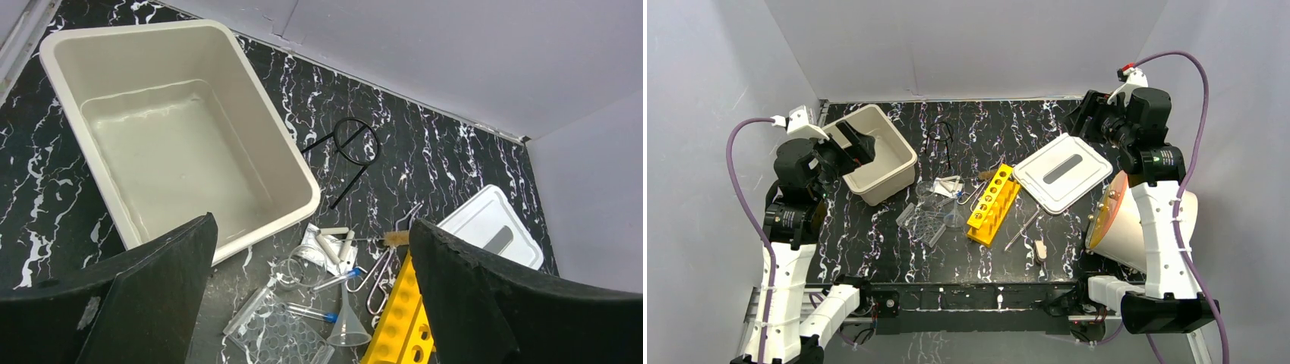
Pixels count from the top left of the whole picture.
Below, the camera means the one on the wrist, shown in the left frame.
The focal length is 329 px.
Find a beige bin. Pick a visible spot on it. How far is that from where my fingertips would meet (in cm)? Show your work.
Where the fingertips would meet: pixel (310, 224), depth ≈ 14.9 cm
Beige bin: pixel (168, 152), depth ≈ 48.3 cm
Ahead = object depth - fingertip depth = 48.3 - 14.9 = 33.4 cm
Right of the fingertips ≈ -21.6 cm
Down from the fingertips ≈ -6.7 cm
Straight-line distance = √(ahead² + right² + down²) = √(33.4² + (-21.6)² + (-6.7)²) = 40.3 cm
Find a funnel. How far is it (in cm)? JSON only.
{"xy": [350, 325], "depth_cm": 49.2}
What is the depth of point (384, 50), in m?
0.69
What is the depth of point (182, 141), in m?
0.50
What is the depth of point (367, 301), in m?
0.53
